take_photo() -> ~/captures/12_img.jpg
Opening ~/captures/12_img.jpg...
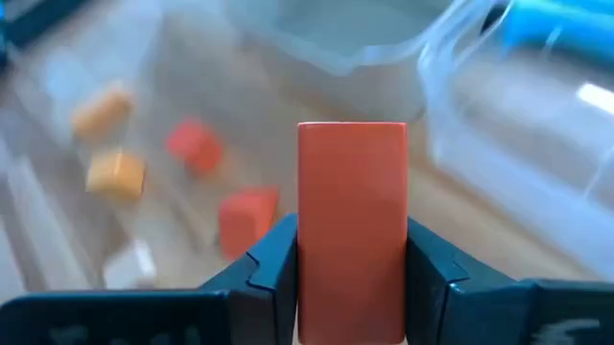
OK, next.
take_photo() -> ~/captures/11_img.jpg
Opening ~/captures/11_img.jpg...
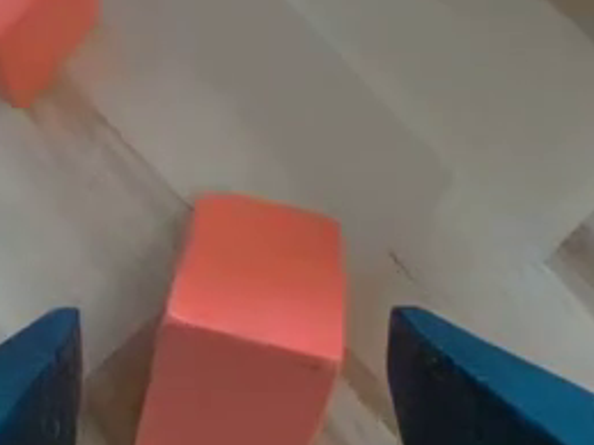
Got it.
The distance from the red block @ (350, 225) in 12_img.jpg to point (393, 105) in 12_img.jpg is 151 millimetres.
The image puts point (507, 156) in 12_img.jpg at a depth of 205 millimetres.
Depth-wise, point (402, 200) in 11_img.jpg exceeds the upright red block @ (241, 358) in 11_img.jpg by 35 millimetres.
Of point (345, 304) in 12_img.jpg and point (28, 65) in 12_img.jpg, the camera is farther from point (28, 65) in 12_img.jpg.
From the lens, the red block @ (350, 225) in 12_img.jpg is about 81 millimetres away.
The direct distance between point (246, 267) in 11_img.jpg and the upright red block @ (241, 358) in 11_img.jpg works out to 18 millimetres.
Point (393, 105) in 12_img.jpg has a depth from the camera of 213 millimetres.
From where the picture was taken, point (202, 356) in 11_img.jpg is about 120 millimetres away.
